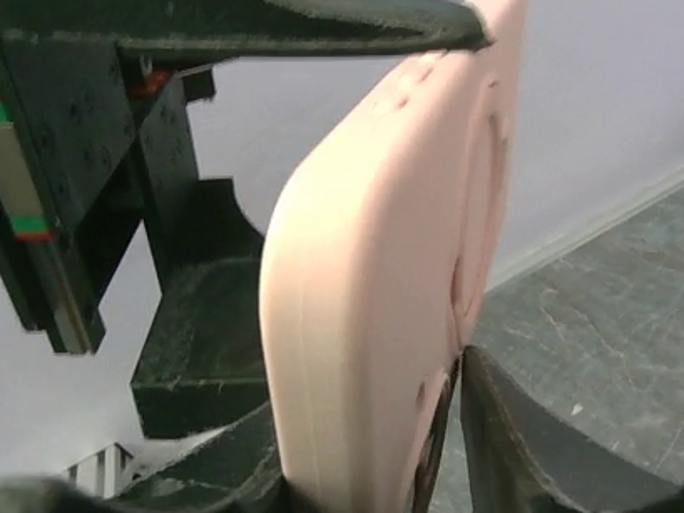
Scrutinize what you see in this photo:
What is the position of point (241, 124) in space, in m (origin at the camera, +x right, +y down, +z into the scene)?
(-0.077, -0.103, 0.524)

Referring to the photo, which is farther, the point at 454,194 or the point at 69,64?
the point at 69,64

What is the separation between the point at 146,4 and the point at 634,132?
0.614 meters

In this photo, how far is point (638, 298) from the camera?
1.668 ft

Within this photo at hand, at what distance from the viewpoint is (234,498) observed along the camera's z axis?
7.0cm

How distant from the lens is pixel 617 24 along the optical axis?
56.3 centimetres

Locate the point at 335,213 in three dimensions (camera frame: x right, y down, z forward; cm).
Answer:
(-0.1, -0.5, 7.1)

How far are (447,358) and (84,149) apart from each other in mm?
90

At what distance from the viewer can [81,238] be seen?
0.171m

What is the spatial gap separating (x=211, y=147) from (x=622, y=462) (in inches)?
18.95

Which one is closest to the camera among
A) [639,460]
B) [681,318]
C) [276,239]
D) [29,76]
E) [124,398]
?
[276,239]

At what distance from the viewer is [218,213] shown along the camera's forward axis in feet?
0.716

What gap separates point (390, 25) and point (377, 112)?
30 mm

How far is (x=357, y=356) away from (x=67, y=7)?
0.081 metres

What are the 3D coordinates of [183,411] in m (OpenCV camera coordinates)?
(-0.038, 0.038, 0.164)

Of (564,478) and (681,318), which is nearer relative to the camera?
(564,478)

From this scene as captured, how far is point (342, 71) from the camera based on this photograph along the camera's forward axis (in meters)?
0.523

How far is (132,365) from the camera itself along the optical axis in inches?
24.01

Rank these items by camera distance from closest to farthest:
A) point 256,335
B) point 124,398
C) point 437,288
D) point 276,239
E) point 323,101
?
point 276,239 < point 437,288 < point 256,335 < point 323,101 < point 124,398

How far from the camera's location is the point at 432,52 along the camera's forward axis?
115 mm

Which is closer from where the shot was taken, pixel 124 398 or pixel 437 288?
pixel 437 288

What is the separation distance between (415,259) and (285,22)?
0.051m

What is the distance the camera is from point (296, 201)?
73 millimetres
